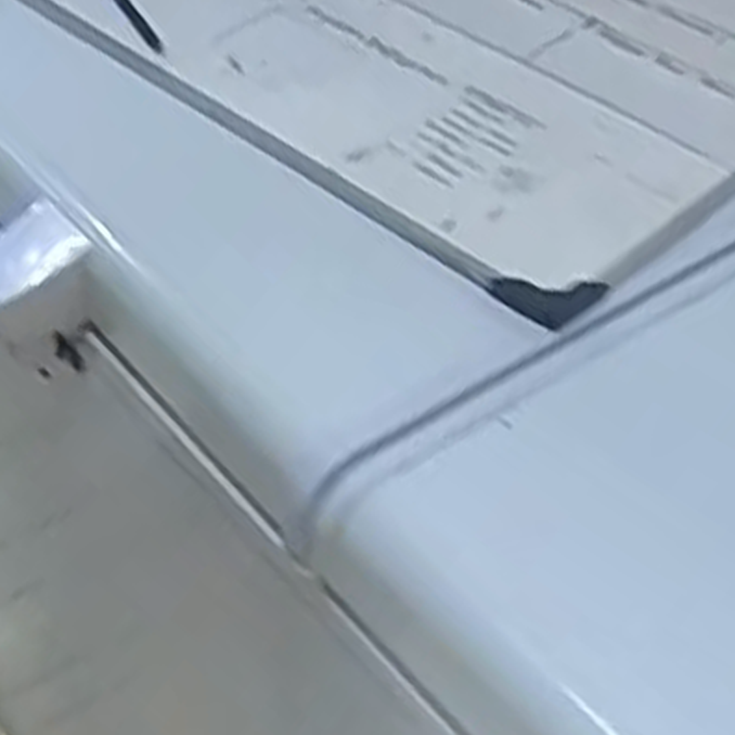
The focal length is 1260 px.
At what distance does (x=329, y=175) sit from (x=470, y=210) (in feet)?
0.259

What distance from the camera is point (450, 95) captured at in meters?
0.745

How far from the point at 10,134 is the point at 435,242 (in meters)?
0.246

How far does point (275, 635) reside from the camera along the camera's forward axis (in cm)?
92.5

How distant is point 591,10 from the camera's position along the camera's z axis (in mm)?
825

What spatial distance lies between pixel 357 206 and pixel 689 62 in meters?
0.258

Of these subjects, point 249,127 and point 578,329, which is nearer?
point 578,329

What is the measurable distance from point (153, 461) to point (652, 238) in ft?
1.549

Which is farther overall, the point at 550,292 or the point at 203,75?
the point at 203,75

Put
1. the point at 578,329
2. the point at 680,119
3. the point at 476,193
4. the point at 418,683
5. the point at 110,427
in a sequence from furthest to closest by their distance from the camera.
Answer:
the point at 110,427, the point at 680,119, the point at 476,193, the point at 578,329, the point at 418,683

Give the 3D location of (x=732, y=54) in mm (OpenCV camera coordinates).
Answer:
(223, -193, 801)

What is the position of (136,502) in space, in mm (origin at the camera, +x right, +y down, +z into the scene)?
(-187, 109, 1009)

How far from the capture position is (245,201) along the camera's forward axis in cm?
67.7

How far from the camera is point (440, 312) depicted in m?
0.632

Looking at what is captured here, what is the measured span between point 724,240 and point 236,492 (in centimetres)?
29.4

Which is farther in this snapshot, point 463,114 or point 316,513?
point 463,114

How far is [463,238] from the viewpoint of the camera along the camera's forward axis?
64.9cm

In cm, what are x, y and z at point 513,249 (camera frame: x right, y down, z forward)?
(7.2, -5.9, 64.0)

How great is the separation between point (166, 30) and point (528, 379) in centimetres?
32.2

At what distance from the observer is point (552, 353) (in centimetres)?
60.7

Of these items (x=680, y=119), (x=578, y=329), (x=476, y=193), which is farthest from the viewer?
(x=680, y=119)

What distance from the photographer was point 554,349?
60.9 cm

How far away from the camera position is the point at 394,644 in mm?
544
